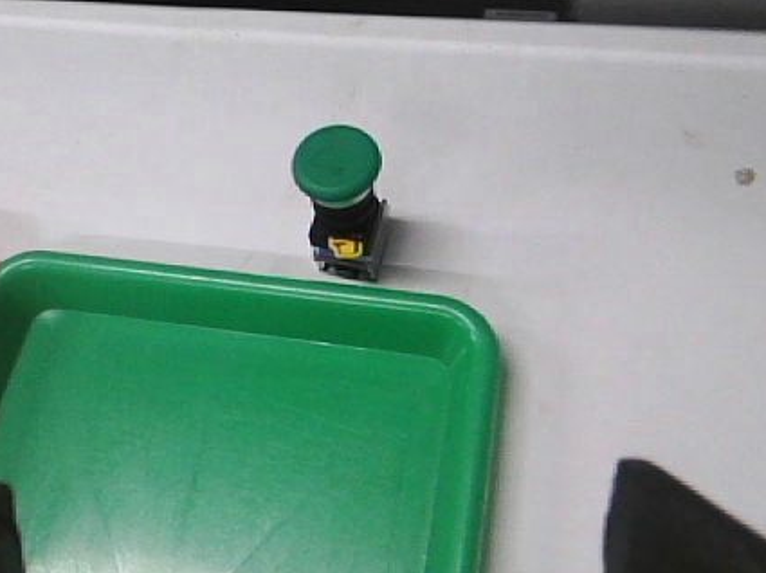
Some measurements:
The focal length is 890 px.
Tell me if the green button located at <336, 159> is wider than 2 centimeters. yes
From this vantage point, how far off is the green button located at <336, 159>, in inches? ~14.7 inches
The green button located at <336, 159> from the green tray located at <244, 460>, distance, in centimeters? ~13.9 centimeters
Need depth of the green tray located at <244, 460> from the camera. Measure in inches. ~15.6 inches
